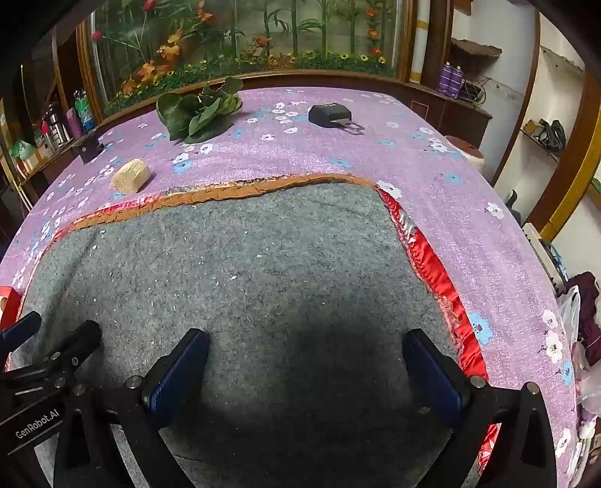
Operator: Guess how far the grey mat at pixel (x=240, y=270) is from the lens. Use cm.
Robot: About 13.8 cm from the camera.
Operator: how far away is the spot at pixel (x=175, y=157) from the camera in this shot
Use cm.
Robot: 24.4 cm or so.
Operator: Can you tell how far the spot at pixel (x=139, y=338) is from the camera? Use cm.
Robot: 10.9 cm or so.
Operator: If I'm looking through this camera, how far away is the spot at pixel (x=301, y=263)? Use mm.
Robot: It's about 140 mm away.
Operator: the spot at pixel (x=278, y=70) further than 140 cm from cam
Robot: no
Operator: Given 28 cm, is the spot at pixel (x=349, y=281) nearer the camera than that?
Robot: yes
